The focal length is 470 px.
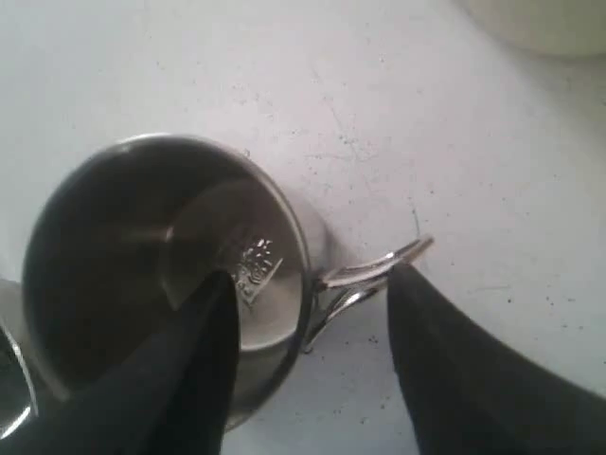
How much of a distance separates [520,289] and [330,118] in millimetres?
108

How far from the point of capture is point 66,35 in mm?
244

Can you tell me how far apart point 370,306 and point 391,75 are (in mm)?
103

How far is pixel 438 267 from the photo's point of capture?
197mm

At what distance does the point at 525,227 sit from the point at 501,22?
0.279 feet

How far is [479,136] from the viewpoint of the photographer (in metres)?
0.202

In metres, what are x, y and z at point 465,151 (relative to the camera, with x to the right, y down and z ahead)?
(0.070, -0.024, 0.202)

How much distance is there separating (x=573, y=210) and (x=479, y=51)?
7.8cm

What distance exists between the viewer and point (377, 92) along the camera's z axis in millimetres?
212

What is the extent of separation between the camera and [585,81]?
197 mm

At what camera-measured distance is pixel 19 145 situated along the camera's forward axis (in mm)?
241

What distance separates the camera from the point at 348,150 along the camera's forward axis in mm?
211

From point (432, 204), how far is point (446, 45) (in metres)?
0.072

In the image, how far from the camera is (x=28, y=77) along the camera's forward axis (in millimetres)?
245

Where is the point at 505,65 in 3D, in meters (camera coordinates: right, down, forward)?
(0.087, -0.061, 0.203)

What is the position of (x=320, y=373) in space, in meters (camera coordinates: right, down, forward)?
(0.008, 0.071, 0.200)

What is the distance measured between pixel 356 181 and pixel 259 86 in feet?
0.214

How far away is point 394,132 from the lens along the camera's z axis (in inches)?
8.19
